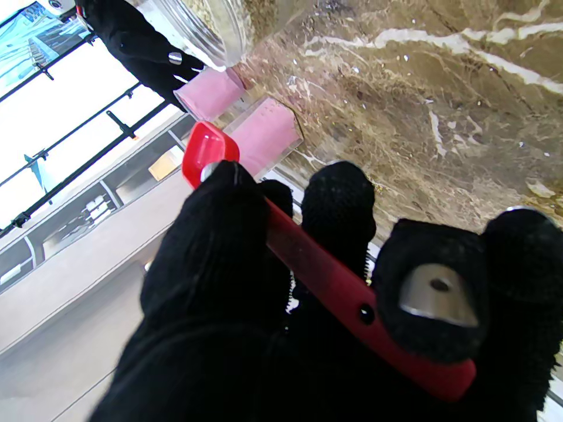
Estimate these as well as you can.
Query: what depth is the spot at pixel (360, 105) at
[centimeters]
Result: It's about 26.3cm away.
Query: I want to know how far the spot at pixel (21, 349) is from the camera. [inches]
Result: About 26.9in from the camera.
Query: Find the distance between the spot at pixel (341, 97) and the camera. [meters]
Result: Approximately 0.276m.
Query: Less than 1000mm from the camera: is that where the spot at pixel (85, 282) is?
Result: yes
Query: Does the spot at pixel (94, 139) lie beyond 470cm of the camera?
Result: no
